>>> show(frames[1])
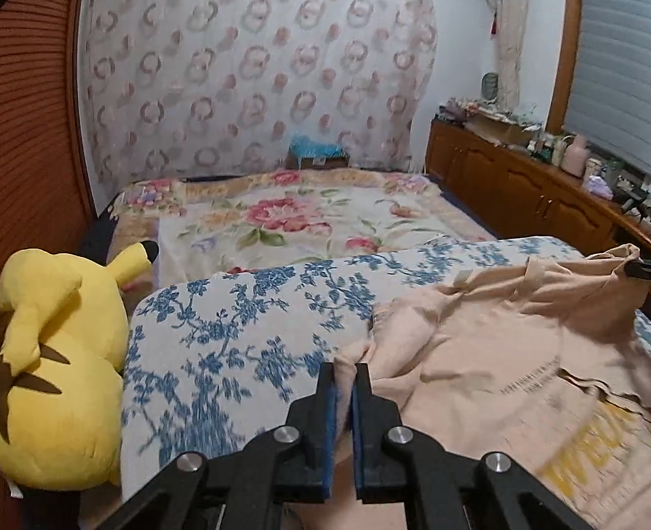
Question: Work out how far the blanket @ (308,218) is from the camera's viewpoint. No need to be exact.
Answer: I'd estimate 1.0 meters.

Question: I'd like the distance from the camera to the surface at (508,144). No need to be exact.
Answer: That's 1.5 meters.

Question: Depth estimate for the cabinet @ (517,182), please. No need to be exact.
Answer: It's roughly 1.4 meters from the lens.

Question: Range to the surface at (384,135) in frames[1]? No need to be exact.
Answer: The camera is 2.0 meters from the surface at (384,135) in frames[1].

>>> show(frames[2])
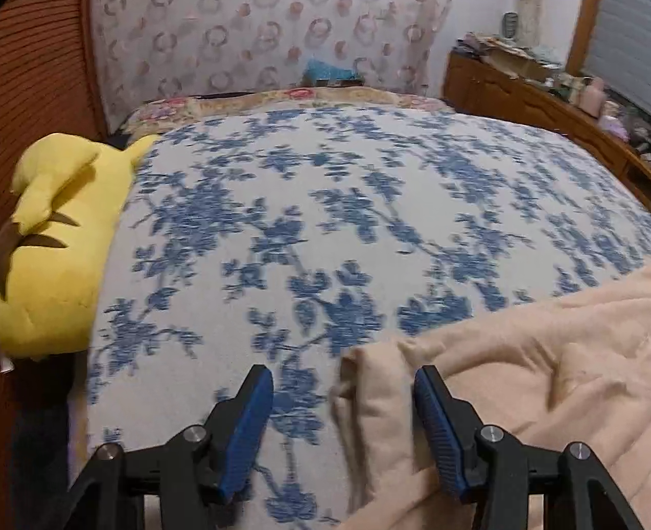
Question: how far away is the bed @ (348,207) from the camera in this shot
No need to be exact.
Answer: Estimated at 0.2 meters.

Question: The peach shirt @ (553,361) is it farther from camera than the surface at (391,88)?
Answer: no

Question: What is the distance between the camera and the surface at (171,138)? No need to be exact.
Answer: The surface at (171,138) sits about 0.3 meters away.

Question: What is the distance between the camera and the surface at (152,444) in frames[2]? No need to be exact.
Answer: 0.1 meters from the camera.

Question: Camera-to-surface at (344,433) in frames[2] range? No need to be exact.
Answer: Depth: 0.1 meters.

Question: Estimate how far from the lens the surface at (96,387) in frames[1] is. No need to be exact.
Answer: 0.3 meters from the camera.

